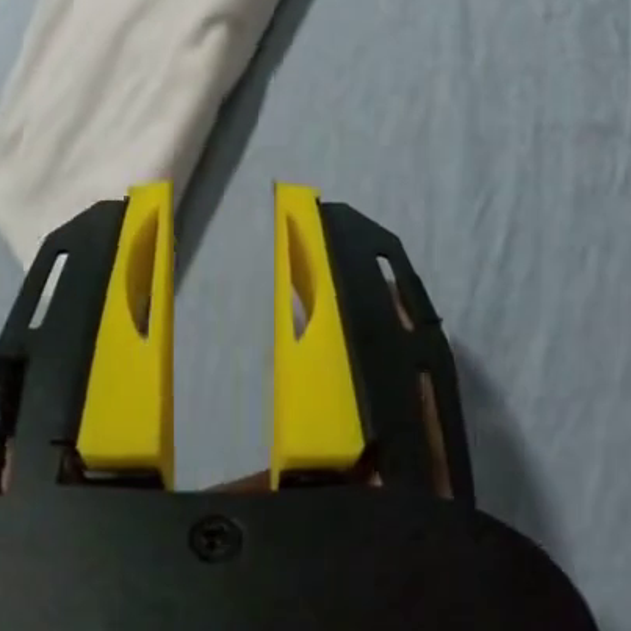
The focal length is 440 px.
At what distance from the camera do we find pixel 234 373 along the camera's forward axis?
23.1 cm

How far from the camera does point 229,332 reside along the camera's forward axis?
231 millimetres

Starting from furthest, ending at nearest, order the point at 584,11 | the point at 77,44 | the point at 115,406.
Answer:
the point at 77,44 > the point at 584,11 > the point at 115,406

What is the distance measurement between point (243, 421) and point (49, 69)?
1.169 ft

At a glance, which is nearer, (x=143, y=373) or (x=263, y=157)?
(x=143, y=373)

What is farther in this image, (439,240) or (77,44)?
(77,44)

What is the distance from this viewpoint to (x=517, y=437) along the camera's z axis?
168 mm

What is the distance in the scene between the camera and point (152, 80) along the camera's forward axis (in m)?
0.230

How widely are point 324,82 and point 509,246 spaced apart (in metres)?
0.118

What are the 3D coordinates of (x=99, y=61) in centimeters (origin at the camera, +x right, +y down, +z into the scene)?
(-16.1, -18.9, 26.3)

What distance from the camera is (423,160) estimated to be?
0.587 feet

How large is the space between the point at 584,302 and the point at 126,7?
33.9 cm

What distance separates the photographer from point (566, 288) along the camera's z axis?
15.7cm

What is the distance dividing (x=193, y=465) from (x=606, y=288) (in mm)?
226

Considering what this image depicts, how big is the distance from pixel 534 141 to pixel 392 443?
14.3cm

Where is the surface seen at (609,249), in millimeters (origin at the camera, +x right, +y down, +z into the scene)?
(113, -18, 148)

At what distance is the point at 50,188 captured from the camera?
0.970ft

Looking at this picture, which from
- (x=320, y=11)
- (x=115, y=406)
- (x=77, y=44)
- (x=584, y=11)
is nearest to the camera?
(x=115, y=406)

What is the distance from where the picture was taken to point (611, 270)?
0.487ft

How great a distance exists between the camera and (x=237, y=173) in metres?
0.224

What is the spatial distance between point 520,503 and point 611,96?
0.163 m

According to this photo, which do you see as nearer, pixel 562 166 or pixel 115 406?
pixel 115 406

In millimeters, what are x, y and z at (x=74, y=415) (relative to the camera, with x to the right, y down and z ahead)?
(-39, 18, 65)
